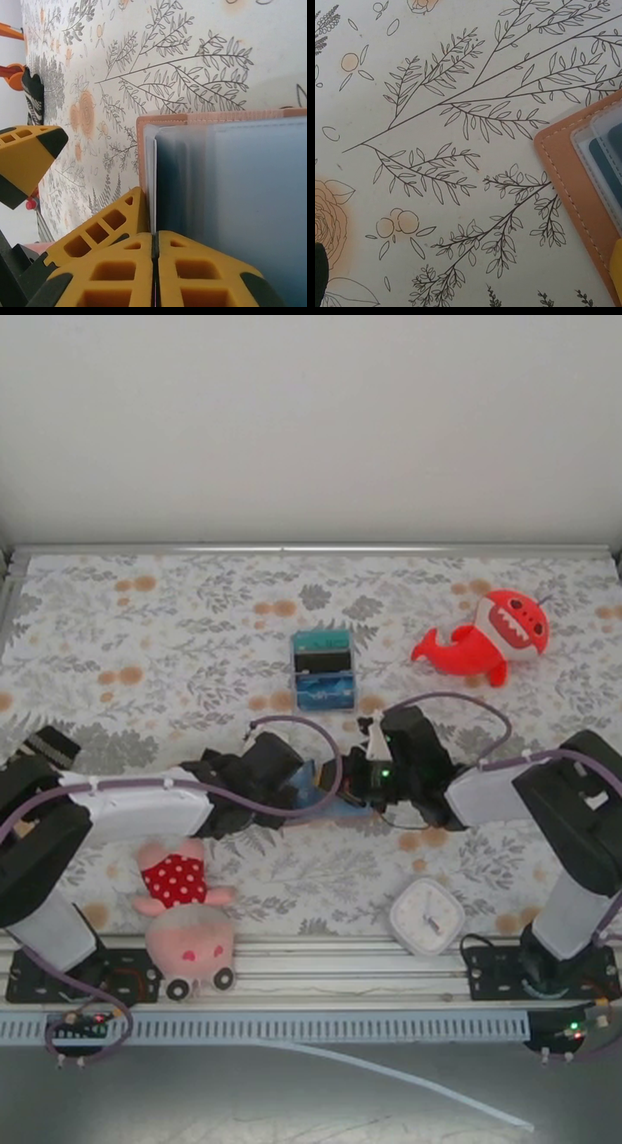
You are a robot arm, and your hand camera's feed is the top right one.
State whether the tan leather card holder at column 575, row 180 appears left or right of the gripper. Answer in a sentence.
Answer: To bring the tool in line with the tan leather card holder at column 575, row 180, nudge it right.
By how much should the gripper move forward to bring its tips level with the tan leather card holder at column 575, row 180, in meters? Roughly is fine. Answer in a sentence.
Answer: The forward offset of the tan leather card holder at column 575, row 180 from the gripper's fingertips along the tool axis is 0.02 meters.
